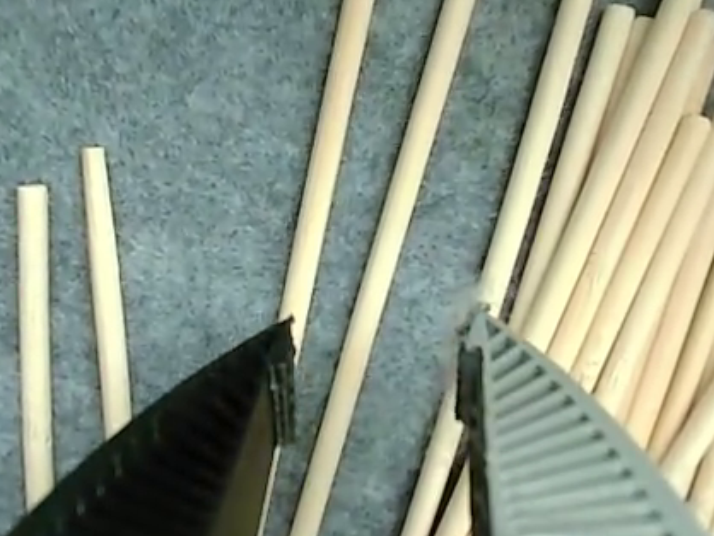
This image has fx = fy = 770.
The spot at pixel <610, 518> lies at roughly 85 mm from the camera.
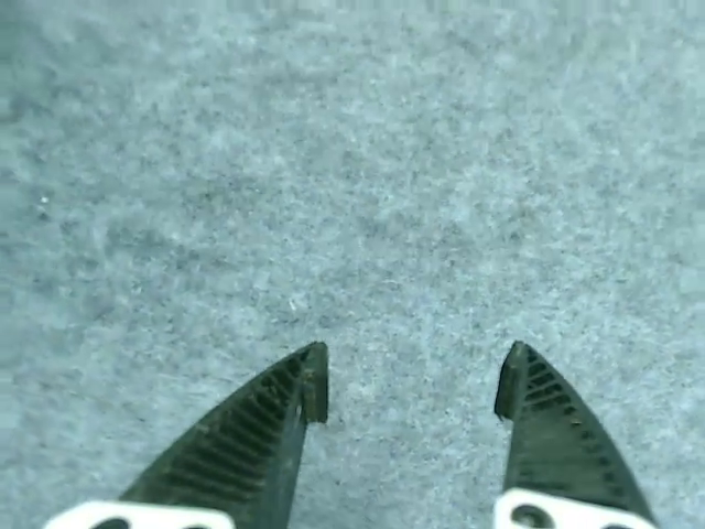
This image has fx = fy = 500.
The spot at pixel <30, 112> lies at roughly 120 mm from the camera.
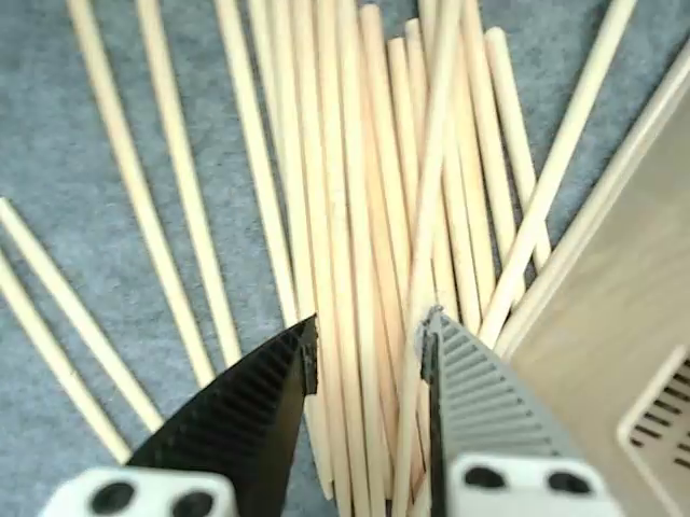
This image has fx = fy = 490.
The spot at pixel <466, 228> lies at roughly 141 mm from the camera.
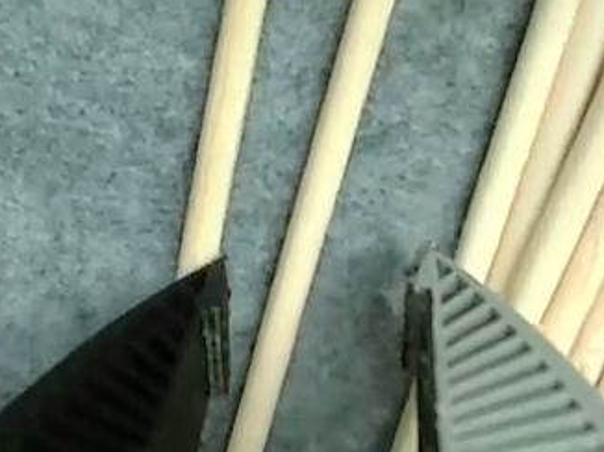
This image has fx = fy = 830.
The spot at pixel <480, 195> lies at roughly 121 mm from the camera.
